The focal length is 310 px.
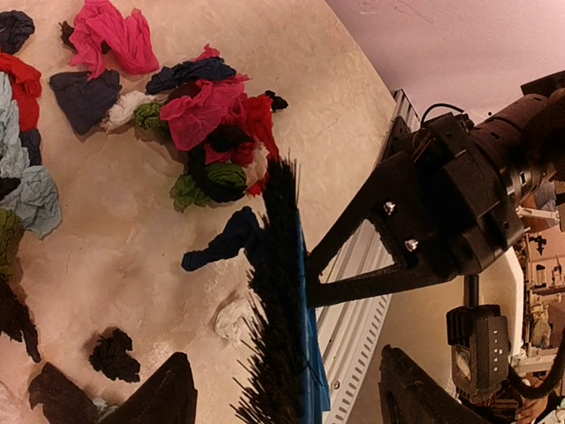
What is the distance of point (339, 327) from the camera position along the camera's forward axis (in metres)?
0.34

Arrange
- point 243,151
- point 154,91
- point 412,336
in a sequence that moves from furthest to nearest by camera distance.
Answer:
point 412,336, point 243,151, point 154,91

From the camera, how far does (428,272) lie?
0.13 metres

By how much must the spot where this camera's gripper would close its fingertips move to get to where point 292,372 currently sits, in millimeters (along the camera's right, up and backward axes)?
(2, -15, -22)

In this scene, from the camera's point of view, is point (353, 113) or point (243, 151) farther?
point (353, 113)

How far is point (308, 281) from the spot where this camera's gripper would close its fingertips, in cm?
6.0

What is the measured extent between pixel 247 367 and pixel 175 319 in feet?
0.27

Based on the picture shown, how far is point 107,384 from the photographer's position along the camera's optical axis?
0.17 m

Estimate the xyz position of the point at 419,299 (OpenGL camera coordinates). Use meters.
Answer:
(0.236, -0.150, -0.492)

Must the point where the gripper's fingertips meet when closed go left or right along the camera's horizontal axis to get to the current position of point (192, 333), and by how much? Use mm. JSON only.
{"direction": "left", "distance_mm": 73}

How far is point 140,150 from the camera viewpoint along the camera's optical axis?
0.744 feet

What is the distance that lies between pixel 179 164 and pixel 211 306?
0.12m

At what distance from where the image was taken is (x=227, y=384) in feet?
0.77

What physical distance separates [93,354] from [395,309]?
0.40 metres

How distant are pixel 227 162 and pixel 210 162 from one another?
2.0cm

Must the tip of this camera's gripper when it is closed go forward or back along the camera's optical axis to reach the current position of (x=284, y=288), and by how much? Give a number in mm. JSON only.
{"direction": "forward", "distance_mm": 41}

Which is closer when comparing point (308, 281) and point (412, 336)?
point (308, 281)

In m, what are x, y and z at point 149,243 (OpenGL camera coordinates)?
(-0.100, -0.023, -0.219)

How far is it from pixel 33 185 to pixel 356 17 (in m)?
0.66

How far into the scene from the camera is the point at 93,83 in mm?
185

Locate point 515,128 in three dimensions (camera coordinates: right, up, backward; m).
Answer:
(0.136, 0.049, -0.144)

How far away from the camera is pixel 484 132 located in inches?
5.73

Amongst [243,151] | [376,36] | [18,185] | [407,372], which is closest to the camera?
[407,372]

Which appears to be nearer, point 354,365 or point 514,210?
point 514,210

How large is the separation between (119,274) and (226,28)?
11.31 inches

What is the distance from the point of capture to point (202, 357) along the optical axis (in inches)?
8.92

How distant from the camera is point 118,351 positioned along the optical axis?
173 mm
